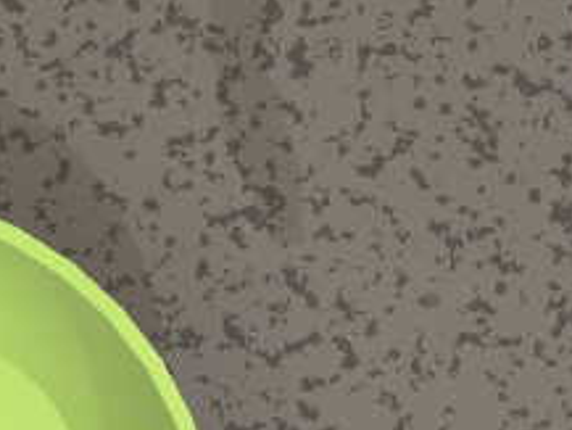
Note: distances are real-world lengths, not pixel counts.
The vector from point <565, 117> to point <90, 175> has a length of 4.0 inches.
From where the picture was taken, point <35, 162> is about 6.6 inches away.
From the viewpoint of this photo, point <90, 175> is 6.7 inches away.
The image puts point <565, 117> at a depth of 6.9 inches.
